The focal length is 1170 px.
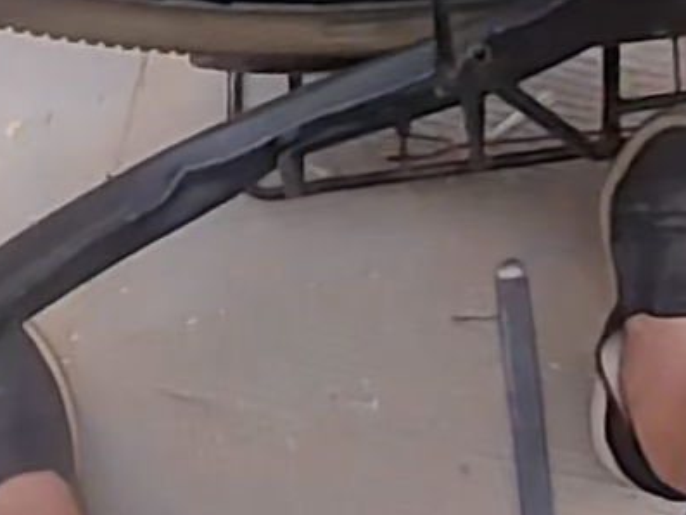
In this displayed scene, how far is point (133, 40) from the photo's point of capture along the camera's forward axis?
2.224 ft

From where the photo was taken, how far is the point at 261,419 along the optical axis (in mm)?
833

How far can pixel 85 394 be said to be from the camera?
0.829m

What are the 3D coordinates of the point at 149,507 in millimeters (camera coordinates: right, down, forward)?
(-138, 178, 819)

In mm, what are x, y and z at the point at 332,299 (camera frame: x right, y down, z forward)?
(-9, 30, 842)

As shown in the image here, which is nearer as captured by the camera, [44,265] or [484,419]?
[44,265]

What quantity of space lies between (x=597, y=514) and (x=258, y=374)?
24.9cm

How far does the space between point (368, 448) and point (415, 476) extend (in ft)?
0.123

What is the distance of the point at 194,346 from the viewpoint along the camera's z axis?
83.2cm

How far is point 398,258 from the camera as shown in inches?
33.15

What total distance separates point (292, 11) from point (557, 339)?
306 millimetres

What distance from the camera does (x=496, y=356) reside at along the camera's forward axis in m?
0.836

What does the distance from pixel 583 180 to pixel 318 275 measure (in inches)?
7.52

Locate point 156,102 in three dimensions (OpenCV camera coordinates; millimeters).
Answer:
(-136, -112, 849)

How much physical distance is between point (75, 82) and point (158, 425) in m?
0.261

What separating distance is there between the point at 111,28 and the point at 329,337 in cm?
28.4

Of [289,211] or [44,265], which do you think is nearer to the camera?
[44,265]

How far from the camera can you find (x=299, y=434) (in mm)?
833

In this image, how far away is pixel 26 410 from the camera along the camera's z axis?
2.554 ft

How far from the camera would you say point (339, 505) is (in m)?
0.828
